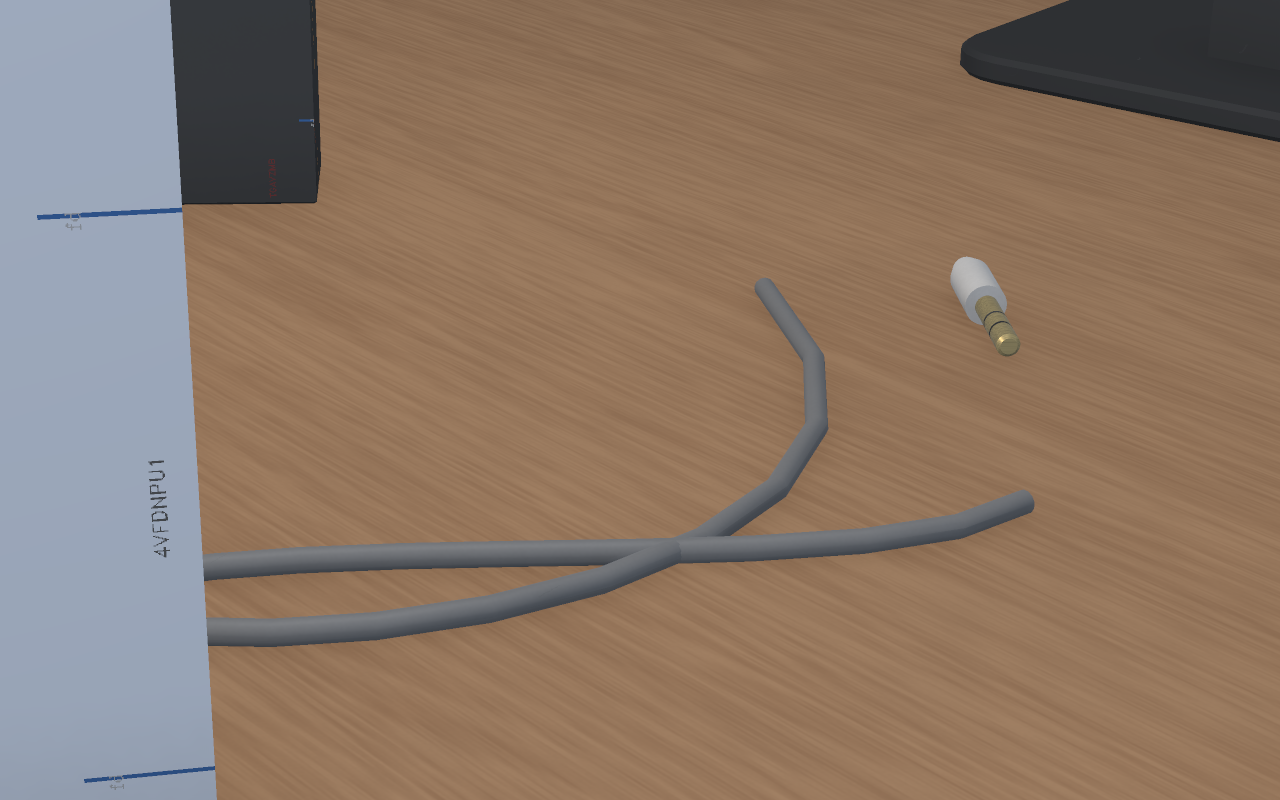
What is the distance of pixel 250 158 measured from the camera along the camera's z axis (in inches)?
28.77

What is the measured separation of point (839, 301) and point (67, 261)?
34.2 centimetres

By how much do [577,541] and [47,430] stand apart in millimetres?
169

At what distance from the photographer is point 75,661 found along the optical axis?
15.05 inches

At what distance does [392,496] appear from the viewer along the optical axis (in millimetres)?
547

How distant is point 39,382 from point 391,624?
0.442 ft

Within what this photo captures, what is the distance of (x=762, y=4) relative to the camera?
0.985 meters

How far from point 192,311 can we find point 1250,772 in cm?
32.6

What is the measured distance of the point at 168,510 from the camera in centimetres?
37.6

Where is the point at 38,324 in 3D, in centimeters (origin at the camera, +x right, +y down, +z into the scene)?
(-9.0, -1.1, 36.0)

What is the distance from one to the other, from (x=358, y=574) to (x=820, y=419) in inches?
5.00

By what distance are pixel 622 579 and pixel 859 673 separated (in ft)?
0.188

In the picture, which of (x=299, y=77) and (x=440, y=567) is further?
(x=299, y=77)

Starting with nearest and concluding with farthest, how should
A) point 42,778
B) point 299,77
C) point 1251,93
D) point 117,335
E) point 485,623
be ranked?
point 117,335 → point 42,778 → point 485,623 → point 299,77 → point 1251,93

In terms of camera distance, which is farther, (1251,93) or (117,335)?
(1251,93)

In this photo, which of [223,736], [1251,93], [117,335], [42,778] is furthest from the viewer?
[1251,93]

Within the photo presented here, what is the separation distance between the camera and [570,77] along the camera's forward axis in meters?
0.877

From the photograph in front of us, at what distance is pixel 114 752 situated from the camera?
0.390 metres

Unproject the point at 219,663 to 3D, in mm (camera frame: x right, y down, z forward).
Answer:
(-83, 52, 475)

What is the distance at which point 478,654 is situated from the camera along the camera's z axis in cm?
48.0

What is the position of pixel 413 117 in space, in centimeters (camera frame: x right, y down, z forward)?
(-7.8, -9.7, 82.6)

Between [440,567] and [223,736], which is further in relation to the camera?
[440,567]

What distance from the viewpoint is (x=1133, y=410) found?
23.65 inches
